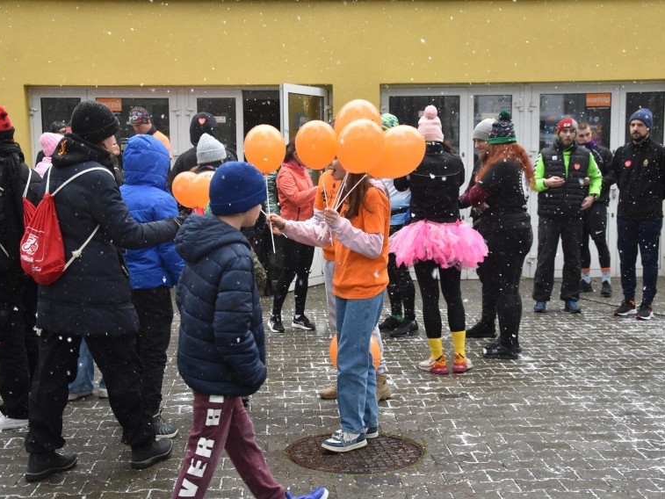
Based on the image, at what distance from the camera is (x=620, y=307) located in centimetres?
928

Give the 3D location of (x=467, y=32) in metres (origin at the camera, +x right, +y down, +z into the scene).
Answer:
(1.91, -3.06, 11.26)

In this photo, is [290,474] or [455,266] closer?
[290,474]

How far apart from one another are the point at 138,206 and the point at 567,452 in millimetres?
3078

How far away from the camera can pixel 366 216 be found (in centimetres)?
483

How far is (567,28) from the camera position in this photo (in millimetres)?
11317

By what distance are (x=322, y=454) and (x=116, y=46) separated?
7703 millimetres

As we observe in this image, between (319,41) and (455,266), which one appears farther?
(319,41)

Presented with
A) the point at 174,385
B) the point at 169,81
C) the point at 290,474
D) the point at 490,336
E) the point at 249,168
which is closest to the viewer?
the point at 249,168

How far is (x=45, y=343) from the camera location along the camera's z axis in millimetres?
4541

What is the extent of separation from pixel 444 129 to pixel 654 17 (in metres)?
3.34

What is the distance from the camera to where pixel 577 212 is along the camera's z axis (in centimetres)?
926

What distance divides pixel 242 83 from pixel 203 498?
315 inches

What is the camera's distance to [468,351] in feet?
25.0

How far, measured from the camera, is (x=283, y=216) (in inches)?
318

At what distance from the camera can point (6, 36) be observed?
1074cm

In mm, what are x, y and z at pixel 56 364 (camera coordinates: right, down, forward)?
(-1581, 657, 4534)

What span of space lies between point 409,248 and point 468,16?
19.0 feet

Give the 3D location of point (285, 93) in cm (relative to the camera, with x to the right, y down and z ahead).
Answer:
(-59, -199, 1012)

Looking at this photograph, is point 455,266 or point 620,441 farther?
point 455,266

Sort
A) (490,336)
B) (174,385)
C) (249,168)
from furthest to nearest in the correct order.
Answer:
(490,336) > (174,385) > (249,168)

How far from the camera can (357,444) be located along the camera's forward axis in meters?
5.01

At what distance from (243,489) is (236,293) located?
144 centimetres
